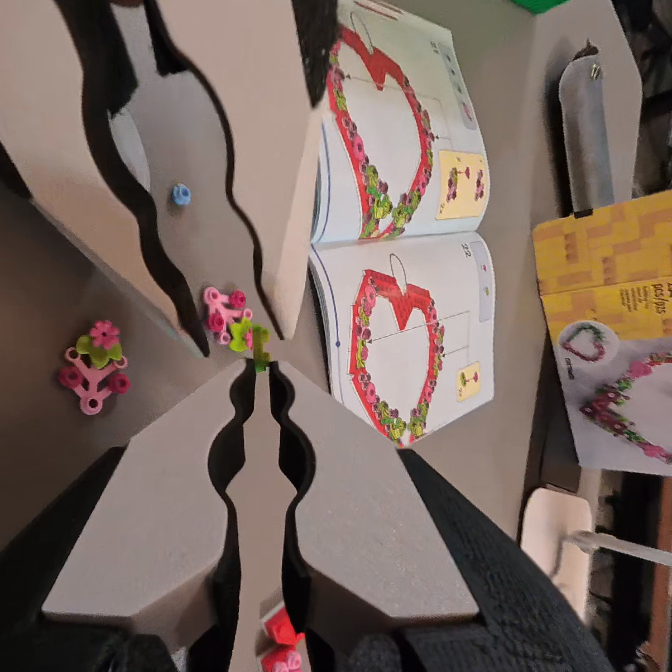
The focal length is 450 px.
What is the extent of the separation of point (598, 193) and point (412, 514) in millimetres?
499

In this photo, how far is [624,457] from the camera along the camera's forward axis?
18.02 inches

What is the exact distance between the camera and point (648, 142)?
385.7 cm

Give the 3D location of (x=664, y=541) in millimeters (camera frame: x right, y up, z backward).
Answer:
(895, -596, -1349)

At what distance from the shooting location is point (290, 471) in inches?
4.17

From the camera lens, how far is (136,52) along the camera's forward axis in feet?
0.58

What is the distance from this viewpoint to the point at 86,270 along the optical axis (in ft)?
0.50

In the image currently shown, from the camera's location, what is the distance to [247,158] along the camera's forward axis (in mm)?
108

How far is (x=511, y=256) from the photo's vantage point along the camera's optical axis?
1.308 ft

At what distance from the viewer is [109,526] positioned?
6.8 centimetres

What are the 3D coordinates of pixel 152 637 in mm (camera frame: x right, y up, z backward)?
(-25, -41, -52)

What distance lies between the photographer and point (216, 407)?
0.10 m

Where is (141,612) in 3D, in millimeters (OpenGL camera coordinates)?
(-28, -40, -55)

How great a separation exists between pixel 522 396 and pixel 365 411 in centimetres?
20.5
